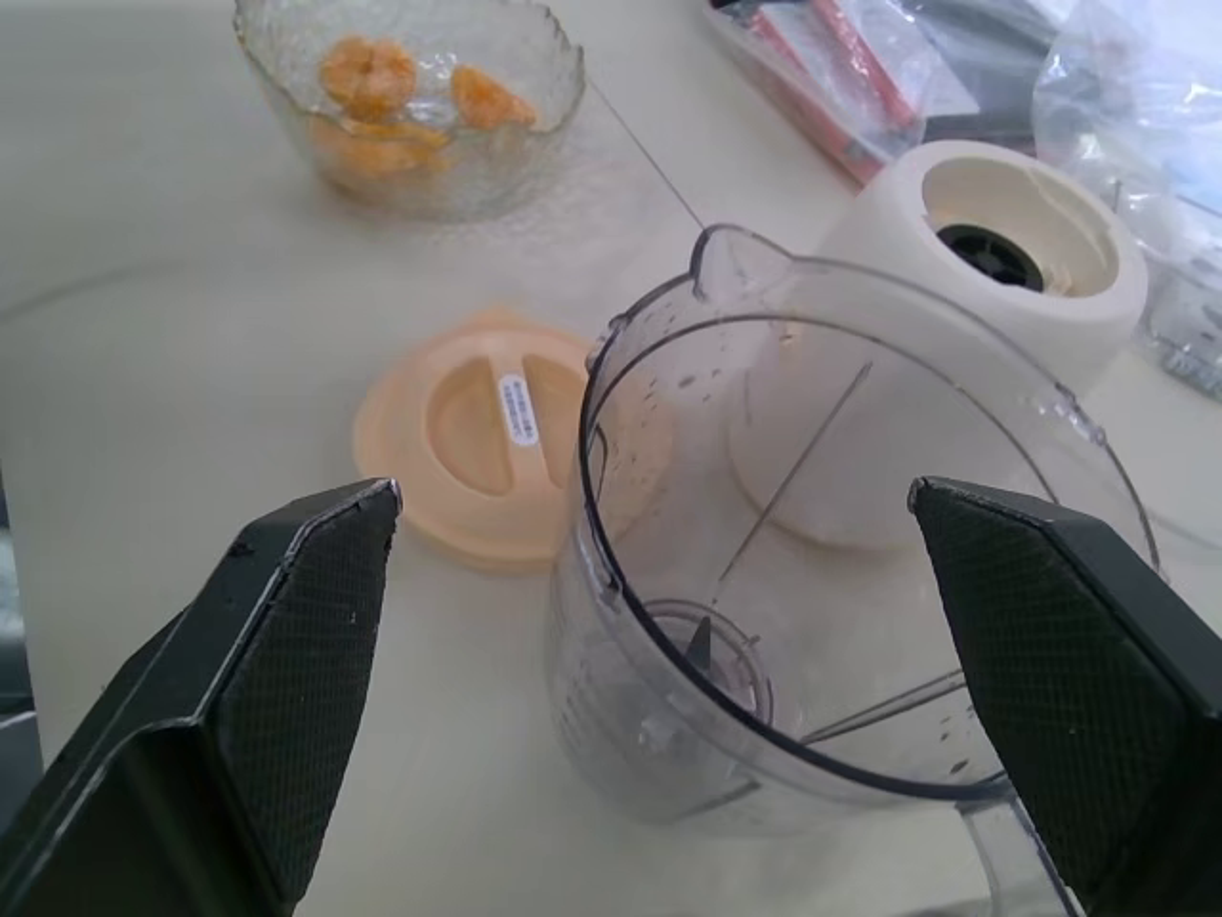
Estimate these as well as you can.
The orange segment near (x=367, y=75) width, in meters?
Around 0.049 meters across.
